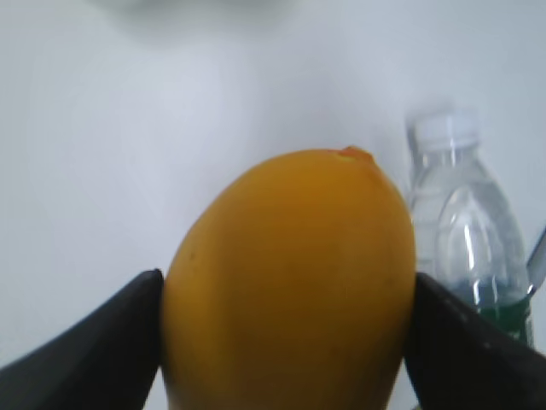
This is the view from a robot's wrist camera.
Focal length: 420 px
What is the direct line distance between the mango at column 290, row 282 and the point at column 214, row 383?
~27 millimeters
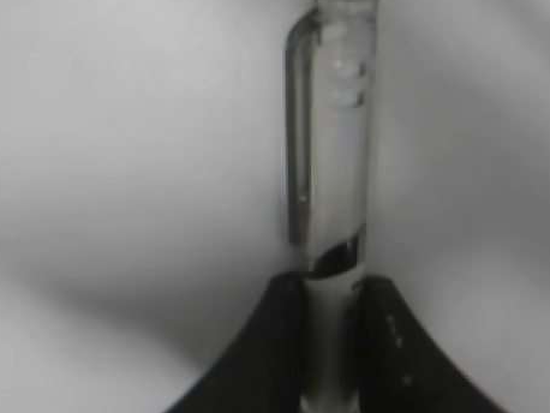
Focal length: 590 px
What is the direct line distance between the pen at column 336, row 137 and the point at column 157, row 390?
~65 millimeters
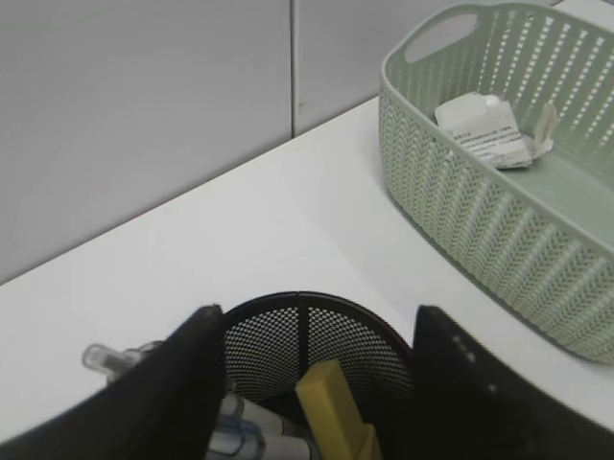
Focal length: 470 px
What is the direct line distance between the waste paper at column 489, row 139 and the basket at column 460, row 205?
~105 millimeters
